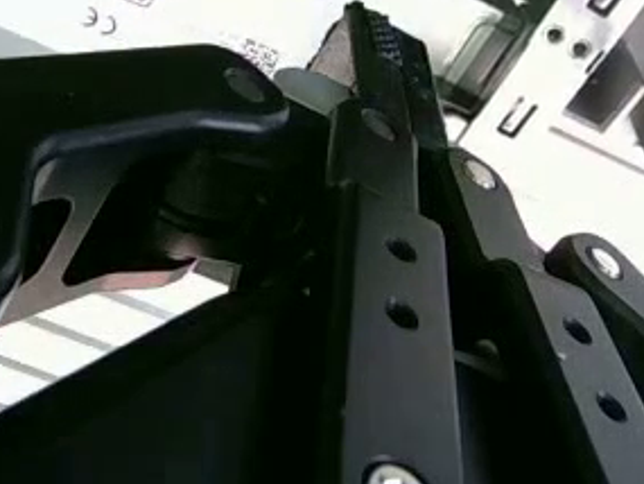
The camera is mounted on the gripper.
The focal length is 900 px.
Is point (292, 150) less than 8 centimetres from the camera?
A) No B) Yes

A) No

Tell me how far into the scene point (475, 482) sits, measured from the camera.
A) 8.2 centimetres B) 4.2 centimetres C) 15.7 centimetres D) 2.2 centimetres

A) 8.2 centimetres

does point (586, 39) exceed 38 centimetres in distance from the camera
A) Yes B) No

B) No

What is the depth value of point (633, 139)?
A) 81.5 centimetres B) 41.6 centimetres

B) 41.6 centimetres

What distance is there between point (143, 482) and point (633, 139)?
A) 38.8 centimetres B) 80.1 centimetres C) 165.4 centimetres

A) 38.8 centimetres

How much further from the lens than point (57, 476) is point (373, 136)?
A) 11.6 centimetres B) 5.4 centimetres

B) 5.4 centimetres

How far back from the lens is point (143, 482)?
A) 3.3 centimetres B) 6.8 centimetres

B) 6.8 centimetres

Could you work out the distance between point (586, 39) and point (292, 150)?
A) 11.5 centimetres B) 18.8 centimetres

A) 11.5 centimetres

